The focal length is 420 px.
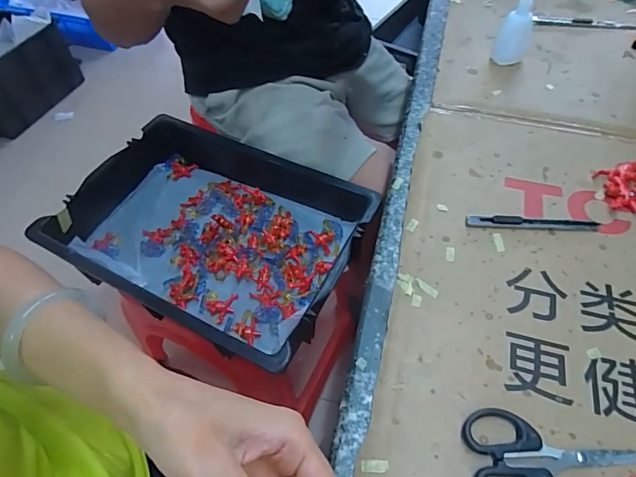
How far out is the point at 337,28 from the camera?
770 millimetres

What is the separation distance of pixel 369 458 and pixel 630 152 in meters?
0.435

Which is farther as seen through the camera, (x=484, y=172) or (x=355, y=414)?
(x=484, y=172)

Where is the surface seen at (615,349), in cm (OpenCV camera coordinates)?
(24.0, 8.9, 33.8)

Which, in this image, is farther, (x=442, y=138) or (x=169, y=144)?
(x=169, y=144)

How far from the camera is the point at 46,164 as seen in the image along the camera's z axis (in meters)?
1.752

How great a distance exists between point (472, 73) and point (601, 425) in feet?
1.426

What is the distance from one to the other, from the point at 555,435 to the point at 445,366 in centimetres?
8.7

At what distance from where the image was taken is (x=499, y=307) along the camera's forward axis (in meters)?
0.359

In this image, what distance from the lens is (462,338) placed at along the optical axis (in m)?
0.342

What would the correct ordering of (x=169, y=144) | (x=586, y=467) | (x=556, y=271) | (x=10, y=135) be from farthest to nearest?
(x=10, y=135) → (x=169, y=144) → (x=556, y=271) → (x=586, y=467)

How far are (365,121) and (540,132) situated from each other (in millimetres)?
501

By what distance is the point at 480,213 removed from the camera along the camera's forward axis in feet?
1.351

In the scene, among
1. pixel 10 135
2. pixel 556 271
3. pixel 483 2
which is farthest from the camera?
pixel 10 135

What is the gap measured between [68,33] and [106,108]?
23.51 inches

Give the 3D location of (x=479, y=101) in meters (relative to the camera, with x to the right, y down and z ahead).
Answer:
(0.199, -0.169, 0.515)

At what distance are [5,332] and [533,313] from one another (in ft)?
1.307

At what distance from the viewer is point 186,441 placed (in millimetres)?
190

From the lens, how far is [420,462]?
292 millimetres

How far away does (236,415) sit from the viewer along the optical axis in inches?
8.20

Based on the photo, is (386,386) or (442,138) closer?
(386,386)

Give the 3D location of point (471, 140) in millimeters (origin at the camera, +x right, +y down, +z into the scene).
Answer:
(174, -111, 475)

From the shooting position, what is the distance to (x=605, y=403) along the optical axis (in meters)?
0.315
